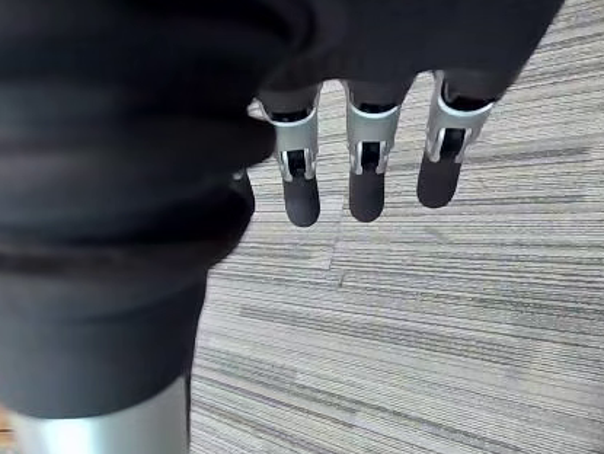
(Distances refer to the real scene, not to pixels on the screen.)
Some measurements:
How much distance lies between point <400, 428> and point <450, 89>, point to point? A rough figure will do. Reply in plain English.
Measured in 3D, the distance from point <400, 428> to point <450, 89> is 59 cm.

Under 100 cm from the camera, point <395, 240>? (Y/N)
Y

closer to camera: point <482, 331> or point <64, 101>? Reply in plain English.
Comparing point <482, 331> with point <64, 101>, the nearer to the camera is point <64, 101>.

